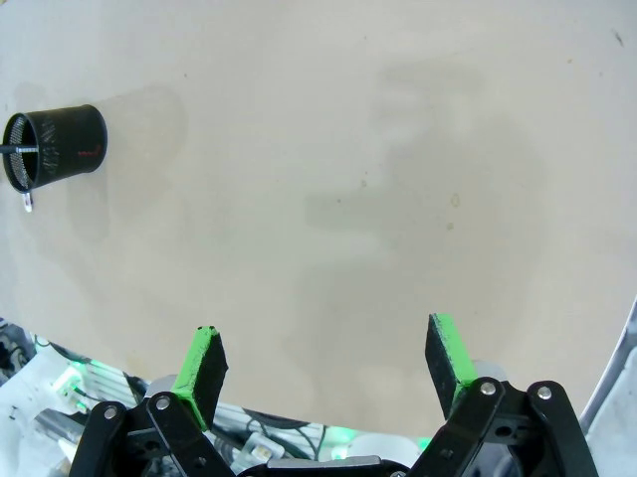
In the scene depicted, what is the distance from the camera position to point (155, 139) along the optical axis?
1.060 ft

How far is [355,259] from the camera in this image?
1.062 ft

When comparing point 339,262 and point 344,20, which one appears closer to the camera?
point 344,20

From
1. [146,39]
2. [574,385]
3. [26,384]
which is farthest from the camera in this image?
[26,384]

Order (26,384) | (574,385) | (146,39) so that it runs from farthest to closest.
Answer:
(26,384) > (574,385) > (146,39)

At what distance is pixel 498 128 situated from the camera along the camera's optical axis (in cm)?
25.8

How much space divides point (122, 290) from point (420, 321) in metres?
0.349

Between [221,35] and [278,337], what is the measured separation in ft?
0.998

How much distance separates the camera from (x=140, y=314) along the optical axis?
407 mm

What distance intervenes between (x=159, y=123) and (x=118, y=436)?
31.3 centimetres

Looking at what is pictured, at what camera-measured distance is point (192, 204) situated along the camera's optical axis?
33.8cm

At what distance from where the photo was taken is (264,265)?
34.5cm

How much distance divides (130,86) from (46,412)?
112.6 cm

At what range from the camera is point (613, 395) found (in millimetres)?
360

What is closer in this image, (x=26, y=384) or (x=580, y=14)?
(x=580, y=14)

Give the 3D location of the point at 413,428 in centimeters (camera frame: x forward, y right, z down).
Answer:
(38.5, 11.3, 22.1)

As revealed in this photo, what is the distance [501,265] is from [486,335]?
0.075 m

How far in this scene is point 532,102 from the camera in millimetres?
243

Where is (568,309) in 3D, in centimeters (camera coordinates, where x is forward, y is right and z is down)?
(29.5, 24.8, 6.4)

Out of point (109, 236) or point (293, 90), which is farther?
point (109, 236)

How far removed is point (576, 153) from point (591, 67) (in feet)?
0.265

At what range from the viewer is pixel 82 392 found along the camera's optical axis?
0.728 m

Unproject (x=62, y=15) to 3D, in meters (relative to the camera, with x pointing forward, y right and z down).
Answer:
(0.292, -0.316, -0.284)
